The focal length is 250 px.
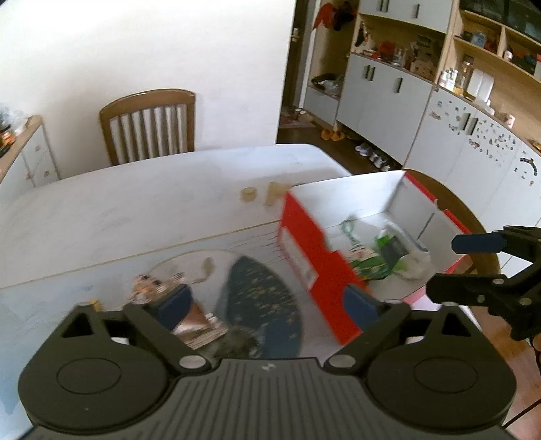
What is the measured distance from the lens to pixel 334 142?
2.639m

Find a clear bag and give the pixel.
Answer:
(194,319)

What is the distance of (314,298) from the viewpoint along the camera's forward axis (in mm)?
354

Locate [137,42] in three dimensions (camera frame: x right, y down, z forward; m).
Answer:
(-0.585, -0.791, 0.811)

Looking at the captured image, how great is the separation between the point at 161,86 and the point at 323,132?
2.014 metres

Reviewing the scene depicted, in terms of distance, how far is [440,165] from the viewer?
167.7 centimetres

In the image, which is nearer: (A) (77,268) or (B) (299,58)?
(A) (77,268)

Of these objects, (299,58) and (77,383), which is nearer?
(77,383)

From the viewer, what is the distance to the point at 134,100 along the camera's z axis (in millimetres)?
923

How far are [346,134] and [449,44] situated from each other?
1.585m

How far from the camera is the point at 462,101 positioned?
1.322 m

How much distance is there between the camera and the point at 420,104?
65.69 inches

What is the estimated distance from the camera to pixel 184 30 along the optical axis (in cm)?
87.9

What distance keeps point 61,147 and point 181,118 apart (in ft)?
2.135

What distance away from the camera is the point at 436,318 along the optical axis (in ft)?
0.238

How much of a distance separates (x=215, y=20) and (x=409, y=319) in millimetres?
1311

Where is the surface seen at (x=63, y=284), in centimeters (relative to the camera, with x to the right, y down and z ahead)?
(-33.6, 10.2, 30.4)

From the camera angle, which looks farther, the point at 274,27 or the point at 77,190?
the point at 274,27

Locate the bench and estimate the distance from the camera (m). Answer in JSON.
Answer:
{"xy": [133, 202], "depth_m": 0.461}
